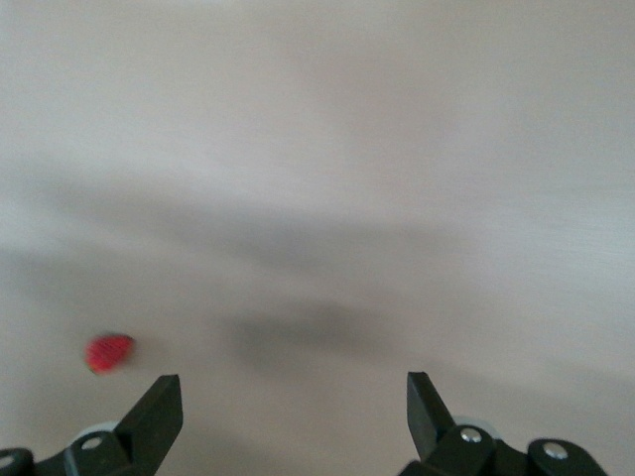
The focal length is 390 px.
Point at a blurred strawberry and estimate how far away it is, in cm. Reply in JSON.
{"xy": [108, 352], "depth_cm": 33.7}
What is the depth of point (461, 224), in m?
0.25
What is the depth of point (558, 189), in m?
0.23
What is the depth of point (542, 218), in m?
0.24
